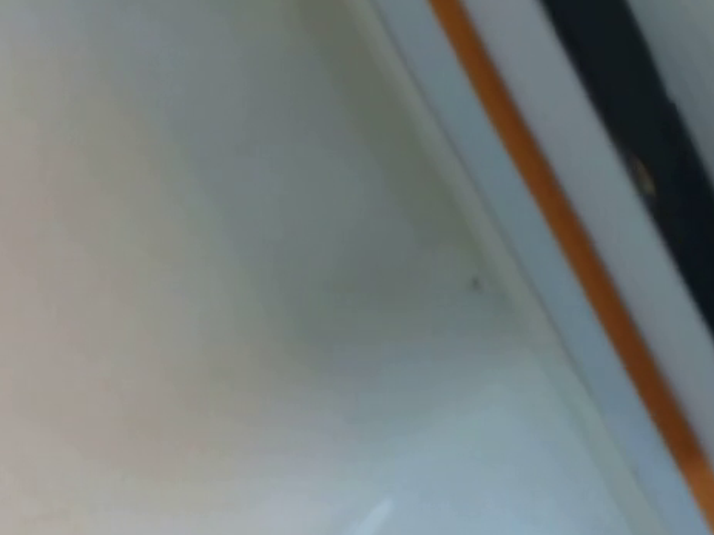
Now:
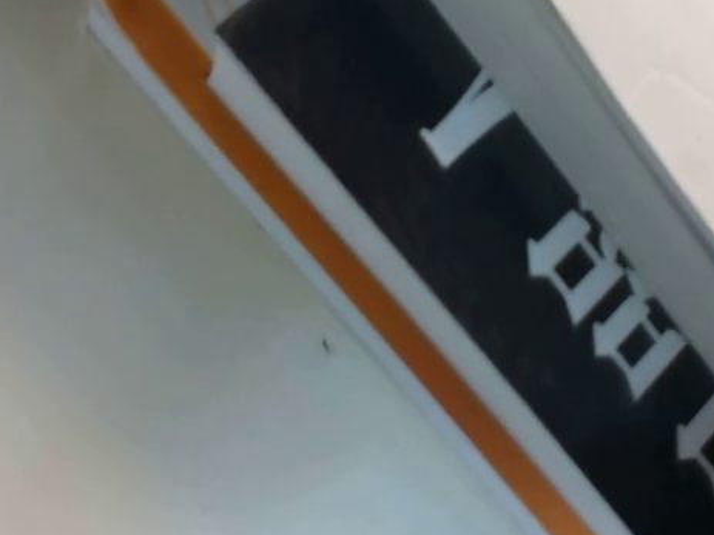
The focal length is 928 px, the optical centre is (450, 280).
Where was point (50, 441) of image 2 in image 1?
[234, 317]
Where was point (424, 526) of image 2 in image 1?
[550, 468]
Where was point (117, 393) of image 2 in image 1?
[299, 285]
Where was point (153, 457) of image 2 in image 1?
[322, 351]
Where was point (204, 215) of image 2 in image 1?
[396, 137]
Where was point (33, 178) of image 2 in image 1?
[255, 73]
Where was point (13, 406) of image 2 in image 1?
[207, 277]
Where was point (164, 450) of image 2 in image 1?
[332, 347]
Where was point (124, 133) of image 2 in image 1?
[338, 49]
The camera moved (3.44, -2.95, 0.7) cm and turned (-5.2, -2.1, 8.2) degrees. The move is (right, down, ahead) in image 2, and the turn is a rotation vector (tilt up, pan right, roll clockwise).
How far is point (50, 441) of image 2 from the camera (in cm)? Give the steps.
Match in image 1: (234, 317)
Lens distortion: small
Without the rotation = (234, 317) rotated by (5.2, 2.1, -8.2) degrees = (271, 261)
Parallax in x = 271 - 50 = 221 px
Pixels from centre = 271 - 450 = -179 px
Depth = (focal length * move right - pixels from centre * move ahead) / parallax = (928 * 3.44 - (-179) * 0.7) / 221 = (3192.32 - (-125.3)) / 221 = 3317.62 / 221 = 15.0 cm
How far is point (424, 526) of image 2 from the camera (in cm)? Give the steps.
Match in image 1: (550, 468)
Lens distortion: small
Without the rotation = (550, 468) rotated by (5.2, 2.1, -8.2) degrees = (603, 364)
Parallax in x = 603 - 424 = 179 px
Pixels from centre = 603 - 450 = 153 px
Depth = (focal length * move right - pixels from centre * move ahead) / parallax = (928 * 3.44 - 153 * 0.7) / 179 = (3192.32 - 107.1) / 179 = 3085.22 / 179 = 17.2 cm
